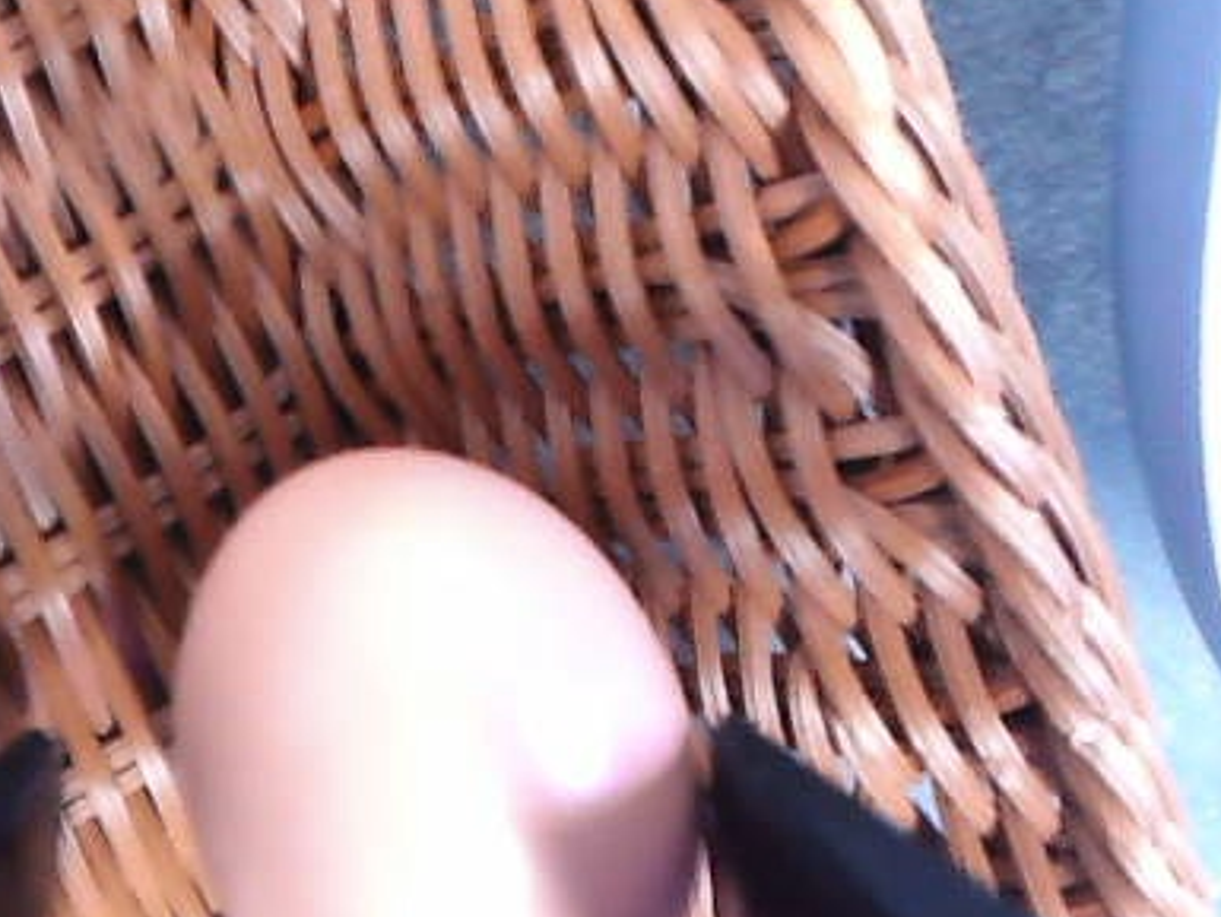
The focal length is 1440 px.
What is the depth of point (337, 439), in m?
0.15
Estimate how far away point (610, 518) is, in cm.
13.7
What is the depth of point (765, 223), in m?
0.11
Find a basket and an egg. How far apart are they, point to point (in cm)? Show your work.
Basket: at (620, 131), depth ≈ 11.7 cm
Egg: at (429, 766), depth ≈ 11.2 cm
Difference across the image ≈ 5.3 cm
Depth difference = 11.7 - 11.2 = 0.5 cm
Straight-line distance = √(difference across the image² + depth difference²) = √(5.3² + 0.5²) = 5.3 cm
